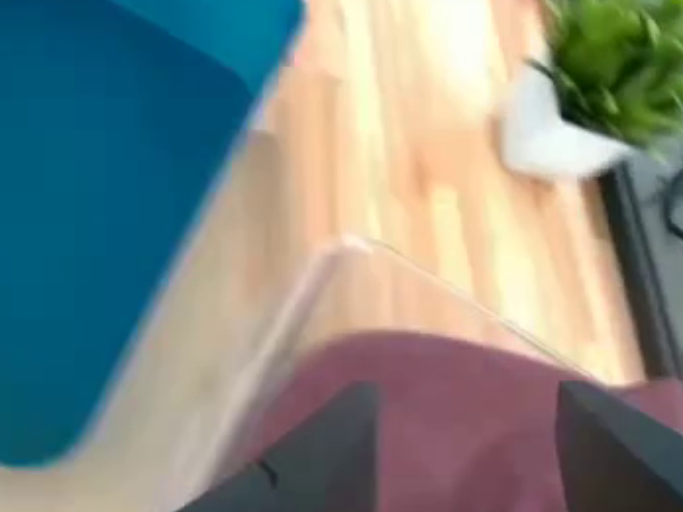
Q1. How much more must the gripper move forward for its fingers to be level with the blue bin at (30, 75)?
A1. Approx. 23.3 centimetres

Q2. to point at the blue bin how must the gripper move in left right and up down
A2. 20.0 centimetres left / 4.9 centimetres up

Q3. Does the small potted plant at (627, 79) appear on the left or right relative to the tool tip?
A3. Right

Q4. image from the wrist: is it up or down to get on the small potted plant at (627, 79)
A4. Up

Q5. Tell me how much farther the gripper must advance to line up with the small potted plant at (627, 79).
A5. Approx. 28.7 centimetres

